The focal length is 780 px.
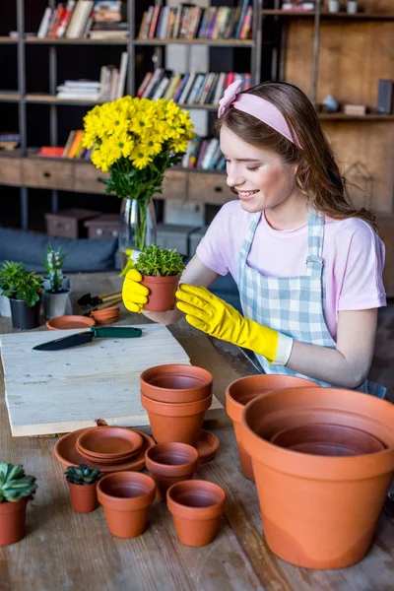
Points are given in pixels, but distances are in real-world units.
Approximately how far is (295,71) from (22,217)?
2.49m

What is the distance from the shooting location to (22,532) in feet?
3.25

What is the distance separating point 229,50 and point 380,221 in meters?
1.68

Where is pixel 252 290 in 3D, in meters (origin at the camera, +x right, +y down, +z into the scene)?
(0.13, -0.01, 1.77)

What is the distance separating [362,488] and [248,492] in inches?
11.2

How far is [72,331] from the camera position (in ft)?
5.65

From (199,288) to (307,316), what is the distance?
0.99 feet

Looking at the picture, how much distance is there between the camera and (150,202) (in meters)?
2.25

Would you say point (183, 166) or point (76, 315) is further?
point (183, 166)

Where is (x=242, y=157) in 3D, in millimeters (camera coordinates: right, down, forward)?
(92, -277, 1555)

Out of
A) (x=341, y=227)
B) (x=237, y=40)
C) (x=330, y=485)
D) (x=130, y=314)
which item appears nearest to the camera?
(x=330, y=485)

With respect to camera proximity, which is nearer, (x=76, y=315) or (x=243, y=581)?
(x=243, y=581)

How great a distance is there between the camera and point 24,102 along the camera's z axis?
5906mm

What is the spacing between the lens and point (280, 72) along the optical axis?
5.41m

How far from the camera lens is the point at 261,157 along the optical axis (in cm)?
156

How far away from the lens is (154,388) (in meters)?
1.12

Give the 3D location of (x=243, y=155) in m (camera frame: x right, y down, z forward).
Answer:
(0.09, -0.28, 1.55)

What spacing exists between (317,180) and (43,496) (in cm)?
90

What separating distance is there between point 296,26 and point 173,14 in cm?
84

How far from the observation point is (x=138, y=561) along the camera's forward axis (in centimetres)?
94

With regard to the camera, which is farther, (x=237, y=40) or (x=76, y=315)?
(x=237, y=40)

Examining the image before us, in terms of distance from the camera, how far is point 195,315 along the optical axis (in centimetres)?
149

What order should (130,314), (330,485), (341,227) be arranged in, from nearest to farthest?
(330,485) → (341,227) → (130,314)
